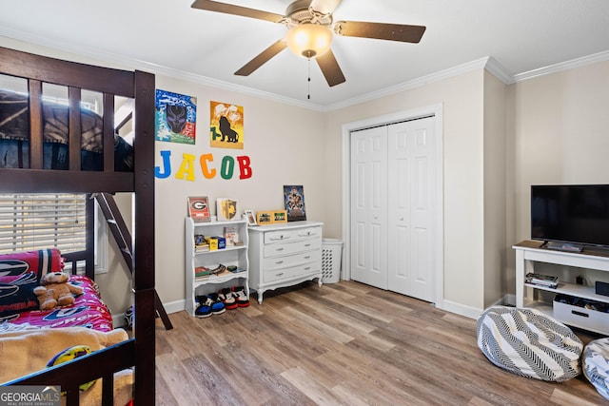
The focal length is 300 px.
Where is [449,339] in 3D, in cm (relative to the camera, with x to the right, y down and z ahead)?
(120, 114, 252)

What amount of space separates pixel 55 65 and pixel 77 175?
37cm

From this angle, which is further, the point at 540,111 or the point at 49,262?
the point at 540,111

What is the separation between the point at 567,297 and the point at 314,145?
10.5 feet

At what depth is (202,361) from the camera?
2205mm

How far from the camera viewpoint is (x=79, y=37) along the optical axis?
239 cm

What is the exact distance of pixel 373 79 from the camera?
10.8 ft

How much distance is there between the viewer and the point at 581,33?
2.32 m

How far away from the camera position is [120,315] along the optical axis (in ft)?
9.15

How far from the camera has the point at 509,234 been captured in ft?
10.7

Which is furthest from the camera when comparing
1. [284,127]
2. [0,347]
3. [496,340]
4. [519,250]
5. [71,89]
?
[284,127]

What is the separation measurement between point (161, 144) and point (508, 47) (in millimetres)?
3230

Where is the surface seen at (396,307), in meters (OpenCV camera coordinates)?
(0.97, 1.11, 3.21)

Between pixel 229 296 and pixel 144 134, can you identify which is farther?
pixel 229 296

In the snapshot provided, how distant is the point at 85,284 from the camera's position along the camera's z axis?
7.69 feet

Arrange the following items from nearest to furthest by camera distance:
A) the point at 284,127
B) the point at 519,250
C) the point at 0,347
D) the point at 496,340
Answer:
the point at 0,347
the point at 496,340
the point at 519,250
the point at 284,127

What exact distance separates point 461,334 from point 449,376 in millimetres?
698

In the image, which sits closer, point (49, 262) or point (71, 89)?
point (71, 89)

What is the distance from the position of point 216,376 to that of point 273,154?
8.41ft

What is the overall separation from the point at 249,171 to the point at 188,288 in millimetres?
1458

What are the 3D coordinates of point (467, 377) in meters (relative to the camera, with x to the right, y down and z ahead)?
(1.09, 1.16, 2.02)

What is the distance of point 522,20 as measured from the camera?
2.14m

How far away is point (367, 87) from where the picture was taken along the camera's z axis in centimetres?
354
